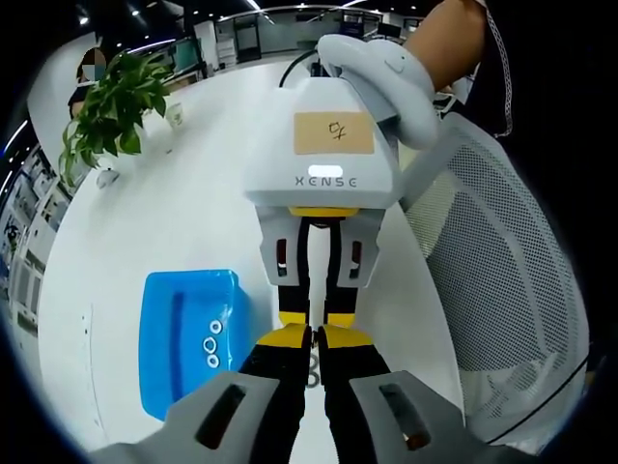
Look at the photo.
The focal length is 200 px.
Q1. Has point 466,292 got more than 130 millimetres of space between it and the camera?
A. Yes B. No
A1. A.

Q2. How far back from the lens is point 270,258?
A. 139 millimetres B. 81 millimetres
A2. A.

Q3. What depth does the camera see point 271,216 at?
A. 227 millimetres B. 394 millimetres C. 131 millimetres
A3. C.

Q4. I'd like to know the distance between point 335,331 and point 169,207.
A. 355 millimetres B. 196 millimetres C. 642 millimetres D. 108 millimetres
A4. A.

Q5. Is the camera closer to point 212,237 than to point 335,331?
A. Yes B. No
A5. B.

Q6. Of point 169,207 and point 154,142, which one is farther from the camera?
A. point 154,142 B. point 169,207
A6. A.

Q7. how far point 271,216 from point 466,292
A. 297 millimetres B. 589 millimetres
A7. A.

